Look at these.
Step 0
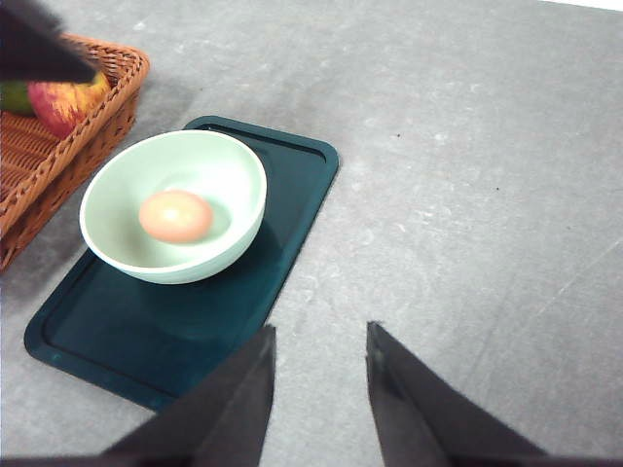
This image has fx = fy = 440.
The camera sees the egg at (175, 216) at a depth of 0.333 m.
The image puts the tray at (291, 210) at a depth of 0.385 m.
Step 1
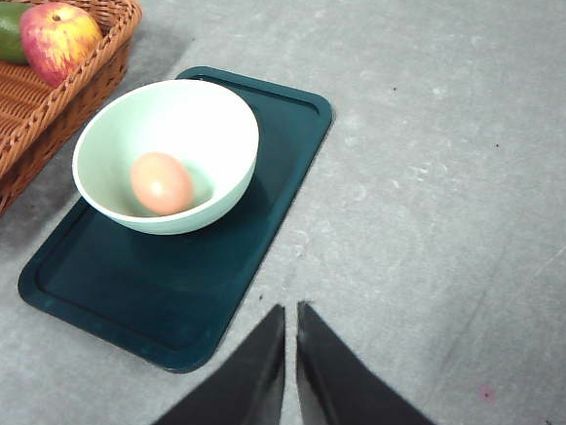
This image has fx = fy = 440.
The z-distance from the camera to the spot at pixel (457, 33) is 0.458 m.
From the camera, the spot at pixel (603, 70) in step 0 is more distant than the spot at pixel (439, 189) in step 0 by 0.086 m.
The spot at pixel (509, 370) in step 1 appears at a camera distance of 0.280 m.
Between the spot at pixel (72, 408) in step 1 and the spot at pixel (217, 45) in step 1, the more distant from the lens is the spot at pixel (217, 45) in step 1.
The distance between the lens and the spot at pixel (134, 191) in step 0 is 0.353 m.
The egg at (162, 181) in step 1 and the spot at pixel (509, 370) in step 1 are 0.266 m apart.
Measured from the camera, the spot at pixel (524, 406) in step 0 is 0.289 m away.
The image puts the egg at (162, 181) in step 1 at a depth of 0.322 m.
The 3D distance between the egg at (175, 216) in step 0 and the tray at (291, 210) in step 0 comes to 0.099 m.
